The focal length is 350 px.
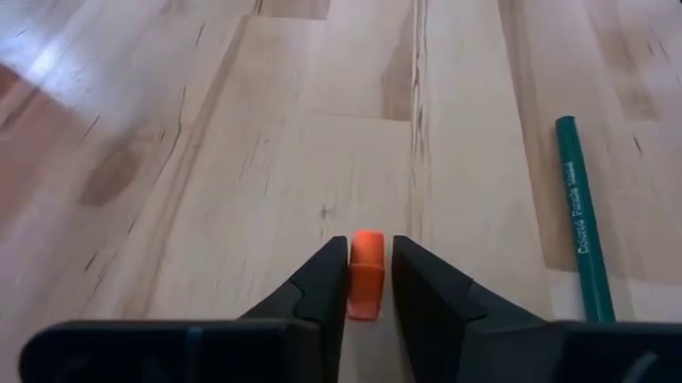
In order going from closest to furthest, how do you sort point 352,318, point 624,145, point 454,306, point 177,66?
point 454,306, point 352,318, point 624,145, point 177,66

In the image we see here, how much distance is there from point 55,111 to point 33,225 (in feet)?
0.179

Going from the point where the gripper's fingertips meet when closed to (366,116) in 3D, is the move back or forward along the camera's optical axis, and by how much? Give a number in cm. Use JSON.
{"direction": "forward", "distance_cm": 3.0}

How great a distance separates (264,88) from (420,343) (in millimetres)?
118

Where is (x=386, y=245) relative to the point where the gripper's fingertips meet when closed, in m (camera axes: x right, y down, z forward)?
(0.004, -0.002, 0.003)

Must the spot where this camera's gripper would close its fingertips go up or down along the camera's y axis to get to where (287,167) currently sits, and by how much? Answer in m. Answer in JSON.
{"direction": "up", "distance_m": 0.029}

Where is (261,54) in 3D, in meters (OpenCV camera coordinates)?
(-0.038, -0.065, 0.159)

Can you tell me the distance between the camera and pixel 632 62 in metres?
0.153

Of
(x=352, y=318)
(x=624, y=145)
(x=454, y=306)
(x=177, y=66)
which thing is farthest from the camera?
(x=177, y=66)

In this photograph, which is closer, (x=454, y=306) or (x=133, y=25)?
(x=454, y=306)

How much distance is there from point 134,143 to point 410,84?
115 mm

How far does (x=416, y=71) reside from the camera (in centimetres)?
15.2

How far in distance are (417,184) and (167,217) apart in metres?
0.088

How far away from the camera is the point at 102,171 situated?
0.128m

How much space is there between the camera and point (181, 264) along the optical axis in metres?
0.110

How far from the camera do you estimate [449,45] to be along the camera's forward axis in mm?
160

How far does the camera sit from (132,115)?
0.465 feet

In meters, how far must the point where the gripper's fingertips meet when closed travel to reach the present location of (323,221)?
0.021

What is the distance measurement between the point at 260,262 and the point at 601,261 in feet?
0.347

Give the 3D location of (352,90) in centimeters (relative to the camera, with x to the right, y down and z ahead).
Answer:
(0.4, -4.4, 14.6)

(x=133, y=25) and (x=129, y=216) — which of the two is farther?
(x=133, y=25)

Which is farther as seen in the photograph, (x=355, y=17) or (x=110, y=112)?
(x=355, y=17)

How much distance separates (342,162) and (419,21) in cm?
9.2

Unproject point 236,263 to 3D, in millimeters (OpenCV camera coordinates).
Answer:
(-34, 22, 110)

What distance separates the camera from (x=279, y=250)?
11.2 cm

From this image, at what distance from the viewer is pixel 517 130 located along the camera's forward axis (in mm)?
135

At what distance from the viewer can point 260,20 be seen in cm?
17.1
